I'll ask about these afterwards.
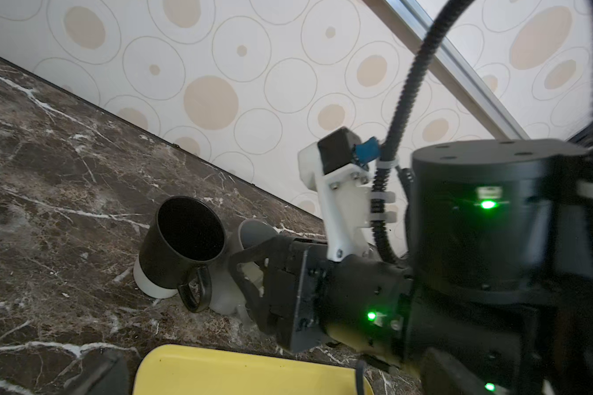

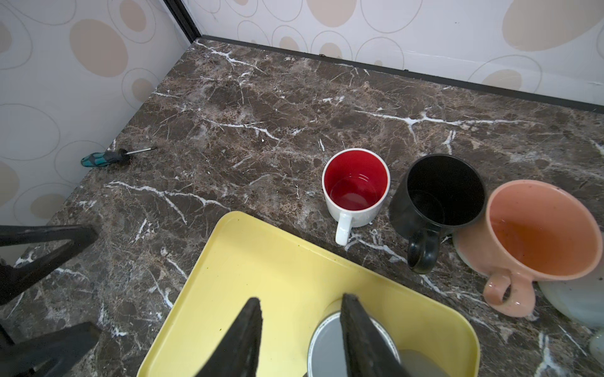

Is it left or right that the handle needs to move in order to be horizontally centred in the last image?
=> left
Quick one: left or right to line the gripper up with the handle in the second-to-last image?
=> left
